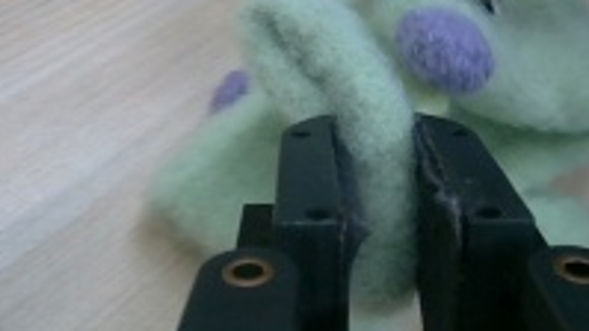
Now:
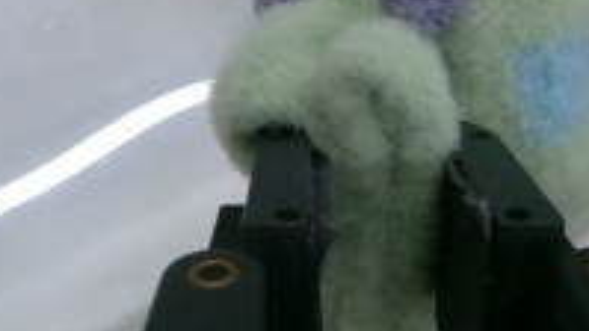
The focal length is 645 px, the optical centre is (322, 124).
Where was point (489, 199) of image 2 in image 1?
on the gripper
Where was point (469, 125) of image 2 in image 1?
moved
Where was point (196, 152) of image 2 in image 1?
out of view
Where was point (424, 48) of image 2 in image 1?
moved
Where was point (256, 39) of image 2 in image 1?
moved
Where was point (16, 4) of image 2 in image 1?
out of view
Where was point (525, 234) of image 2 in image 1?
on the gripper
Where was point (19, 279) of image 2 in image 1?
out of view
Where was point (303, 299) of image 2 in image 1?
on the gripper
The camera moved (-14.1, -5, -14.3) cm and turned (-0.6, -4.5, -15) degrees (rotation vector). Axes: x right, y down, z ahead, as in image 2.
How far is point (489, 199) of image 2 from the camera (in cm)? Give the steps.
Same point in image 1: it moves with the camera, so can't triangulate
Depth by eye: about 7.6 cm
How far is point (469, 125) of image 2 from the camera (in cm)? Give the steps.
Same point in image 1: it moved, so can't triangulate
Depth by eye: about 9.8 cm
